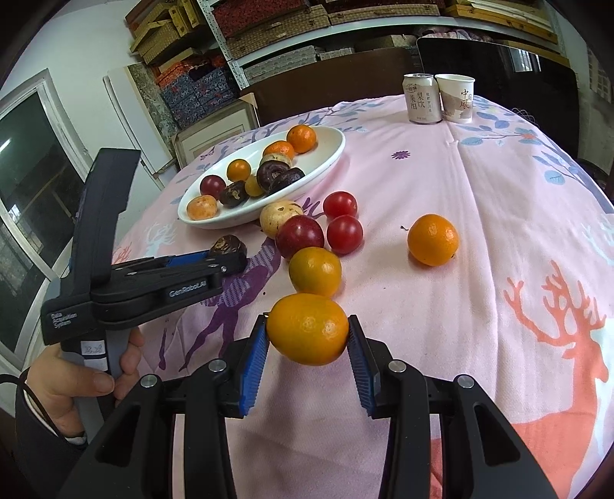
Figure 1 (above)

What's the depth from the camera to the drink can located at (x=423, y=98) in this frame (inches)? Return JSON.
{"result_in": 11.3}
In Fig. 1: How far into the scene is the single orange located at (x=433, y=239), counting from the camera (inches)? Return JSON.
{"result_in": 5.5}
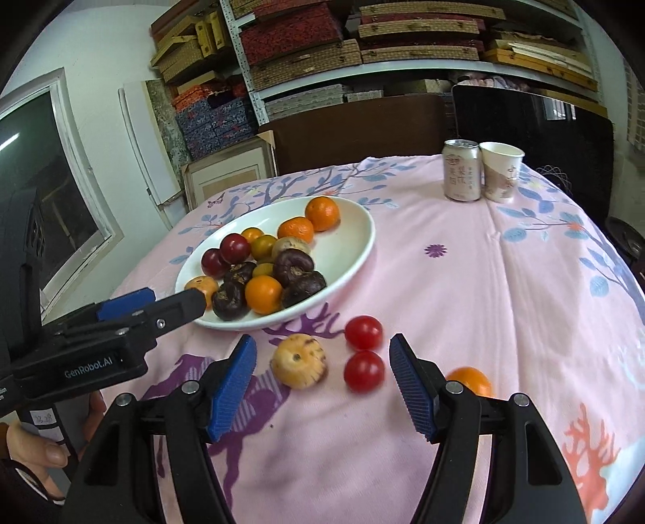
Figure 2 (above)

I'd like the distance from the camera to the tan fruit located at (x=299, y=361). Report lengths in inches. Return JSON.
{"result_in": 6.6}
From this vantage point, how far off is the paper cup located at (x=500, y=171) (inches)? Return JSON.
{"result_in": 10.6}
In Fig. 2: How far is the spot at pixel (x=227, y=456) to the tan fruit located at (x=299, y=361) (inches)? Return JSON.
{"result_in": 3.9}
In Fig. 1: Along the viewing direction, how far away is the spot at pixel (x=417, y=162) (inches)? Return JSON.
{"result_in": 9.7}
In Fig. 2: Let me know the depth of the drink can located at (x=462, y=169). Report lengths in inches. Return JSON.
{"result_in": 11.7}
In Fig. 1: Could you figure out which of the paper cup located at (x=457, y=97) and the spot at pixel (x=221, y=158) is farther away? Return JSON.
{"result": "spot at pixel (x=221, y=158)"}
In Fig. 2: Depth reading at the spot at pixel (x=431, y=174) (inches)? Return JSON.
{"result_in": 16.6}
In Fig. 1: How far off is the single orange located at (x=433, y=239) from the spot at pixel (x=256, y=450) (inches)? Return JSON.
{"result_in": 6.9}
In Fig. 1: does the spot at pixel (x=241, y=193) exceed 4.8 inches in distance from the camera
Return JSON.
{"result": true}
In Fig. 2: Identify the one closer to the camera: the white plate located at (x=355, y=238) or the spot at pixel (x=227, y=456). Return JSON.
{"result": "spot at pixel (x=227, y=456)"}
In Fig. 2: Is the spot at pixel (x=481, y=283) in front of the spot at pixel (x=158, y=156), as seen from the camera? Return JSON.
{"result": true}
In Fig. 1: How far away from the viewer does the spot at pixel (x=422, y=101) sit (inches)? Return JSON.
{"result_in": 11.6}
